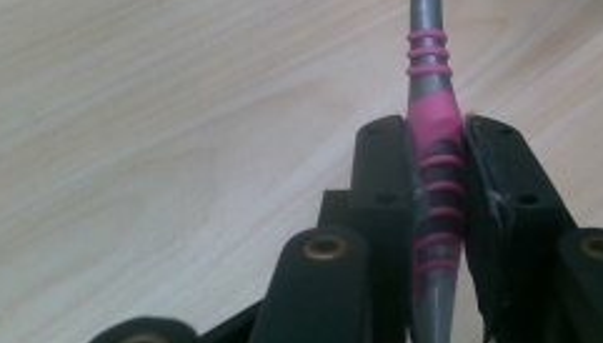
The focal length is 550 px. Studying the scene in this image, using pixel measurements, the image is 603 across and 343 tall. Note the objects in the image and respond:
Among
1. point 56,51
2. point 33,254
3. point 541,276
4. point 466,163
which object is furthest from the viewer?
point 56,51

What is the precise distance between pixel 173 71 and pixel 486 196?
0.162 meters

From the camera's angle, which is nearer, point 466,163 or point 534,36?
point 466,163

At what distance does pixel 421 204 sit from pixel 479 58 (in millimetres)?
143

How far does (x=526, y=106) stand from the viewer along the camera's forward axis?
8.38 inches

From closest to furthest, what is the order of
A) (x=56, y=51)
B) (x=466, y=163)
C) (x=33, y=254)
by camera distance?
1. (x=466, y=163)
2. (x=33, y=254)
3. (x=56, y=51)

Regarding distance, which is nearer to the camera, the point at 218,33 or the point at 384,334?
the point at 384,334

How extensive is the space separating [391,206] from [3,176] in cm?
17.2

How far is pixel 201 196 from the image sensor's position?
0.666 feet

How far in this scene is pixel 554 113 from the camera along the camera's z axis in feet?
0.695

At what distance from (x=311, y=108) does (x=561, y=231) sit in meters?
0.147

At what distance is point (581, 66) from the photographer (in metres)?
0.218

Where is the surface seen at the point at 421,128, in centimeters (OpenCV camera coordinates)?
(2.5, -0.9, 10.9)

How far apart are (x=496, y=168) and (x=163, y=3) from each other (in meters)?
0.180

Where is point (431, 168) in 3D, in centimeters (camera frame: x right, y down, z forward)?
(2.5, 0.0, 10.1)

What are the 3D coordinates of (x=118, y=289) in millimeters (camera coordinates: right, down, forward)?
(-59, 38, 194)

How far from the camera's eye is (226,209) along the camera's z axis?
0.201m

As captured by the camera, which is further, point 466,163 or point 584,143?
point 584,143

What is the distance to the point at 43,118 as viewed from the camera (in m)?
0.211

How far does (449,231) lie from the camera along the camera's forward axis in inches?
3.78

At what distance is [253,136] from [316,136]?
0.023 metres

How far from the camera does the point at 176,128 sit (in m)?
0.210

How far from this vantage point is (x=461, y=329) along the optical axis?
188 mm
